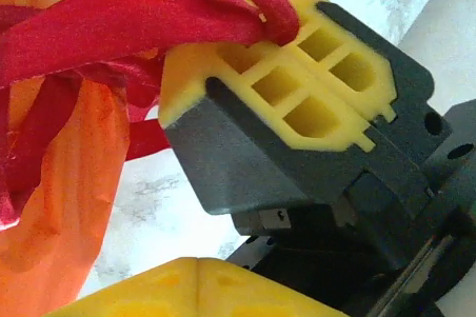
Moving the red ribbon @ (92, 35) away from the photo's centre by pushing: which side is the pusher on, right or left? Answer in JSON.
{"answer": "right"}
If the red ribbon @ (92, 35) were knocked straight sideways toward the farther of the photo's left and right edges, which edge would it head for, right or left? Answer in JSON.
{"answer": "right"}
